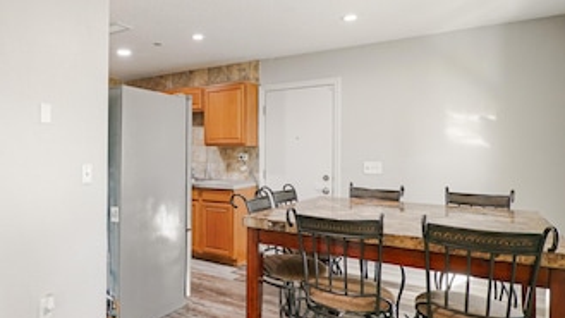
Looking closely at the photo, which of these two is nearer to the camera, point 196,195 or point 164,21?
point 164,21

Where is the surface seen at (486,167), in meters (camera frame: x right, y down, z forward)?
(1.76, 0.08, 4.32)

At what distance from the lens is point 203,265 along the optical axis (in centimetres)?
462

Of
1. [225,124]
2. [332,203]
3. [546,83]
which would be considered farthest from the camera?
[225,124]

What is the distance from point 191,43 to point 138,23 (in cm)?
84

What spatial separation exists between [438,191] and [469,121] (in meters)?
0.72

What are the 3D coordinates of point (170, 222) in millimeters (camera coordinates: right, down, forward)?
(-934, 520, 3137)

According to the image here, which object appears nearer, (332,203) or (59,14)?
(59,14)

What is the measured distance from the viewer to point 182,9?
10.4ft

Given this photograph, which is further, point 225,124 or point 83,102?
point 225,124

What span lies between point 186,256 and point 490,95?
3.14 meters

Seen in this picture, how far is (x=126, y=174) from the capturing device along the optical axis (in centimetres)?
266

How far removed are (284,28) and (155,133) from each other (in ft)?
5.54

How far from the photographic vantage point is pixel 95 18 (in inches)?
93.5

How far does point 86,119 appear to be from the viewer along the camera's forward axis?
232cm

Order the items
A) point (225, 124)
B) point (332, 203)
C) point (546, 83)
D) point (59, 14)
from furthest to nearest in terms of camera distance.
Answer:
1. point (225, 124)
2. point (546, 83)
3. point (332, 203)
4. point (59, 14)

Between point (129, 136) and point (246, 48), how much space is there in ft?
7.44

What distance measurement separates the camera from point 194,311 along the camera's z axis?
3.20 metres

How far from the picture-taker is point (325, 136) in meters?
4.86

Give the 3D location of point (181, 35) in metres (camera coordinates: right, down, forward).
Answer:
(-1.04, -1.24, 3.86)

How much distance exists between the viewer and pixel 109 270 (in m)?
2.66

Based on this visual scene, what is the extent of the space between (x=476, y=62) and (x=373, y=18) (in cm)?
117

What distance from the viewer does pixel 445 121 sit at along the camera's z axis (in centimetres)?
442
